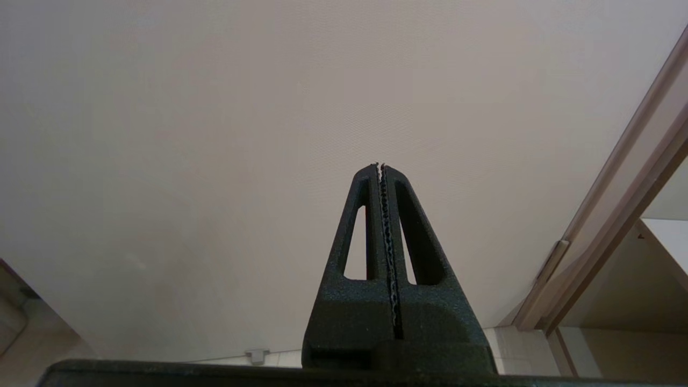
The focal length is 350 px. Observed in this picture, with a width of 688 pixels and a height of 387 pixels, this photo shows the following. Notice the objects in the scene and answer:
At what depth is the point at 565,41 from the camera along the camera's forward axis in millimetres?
365

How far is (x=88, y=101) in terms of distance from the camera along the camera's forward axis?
1.217 ft

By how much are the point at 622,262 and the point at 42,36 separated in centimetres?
87.6

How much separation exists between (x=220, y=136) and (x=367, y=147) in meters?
0.177

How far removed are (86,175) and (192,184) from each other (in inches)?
5.00

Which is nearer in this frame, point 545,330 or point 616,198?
point 616,198

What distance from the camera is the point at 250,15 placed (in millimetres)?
326

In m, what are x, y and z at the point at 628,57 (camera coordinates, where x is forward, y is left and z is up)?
(0.382, -0.315, 0.153)

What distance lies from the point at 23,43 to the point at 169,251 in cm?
31.3

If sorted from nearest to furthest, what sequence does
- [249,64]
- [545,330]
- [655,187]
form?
[249,64] < [655,187] < [545,330]

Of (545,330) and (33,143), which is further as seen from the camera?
(545,330)

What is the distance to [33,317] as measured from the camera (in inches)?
34.91

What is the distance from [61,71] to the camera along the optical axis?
0.351 meters

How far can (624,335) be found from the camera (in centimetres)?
76.7

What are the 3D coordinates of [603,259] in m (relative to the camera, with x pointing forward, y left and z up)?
(0.612, -0.460, -0.114)

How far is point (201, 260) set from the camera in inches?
21.99

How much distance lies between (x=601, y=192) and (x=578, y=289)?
26.1cm

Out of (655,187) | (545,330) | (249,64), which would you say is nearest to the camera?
(249,64)

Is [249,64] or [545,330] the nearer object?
[249,64]

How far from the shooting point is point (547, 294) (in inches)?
27.63

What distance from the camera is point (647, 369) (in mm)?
709

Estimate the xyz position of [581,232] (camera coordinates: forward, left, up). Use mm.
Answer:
(574, -395, -62)

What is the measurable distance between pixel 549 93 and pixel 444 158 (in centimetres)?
14.0
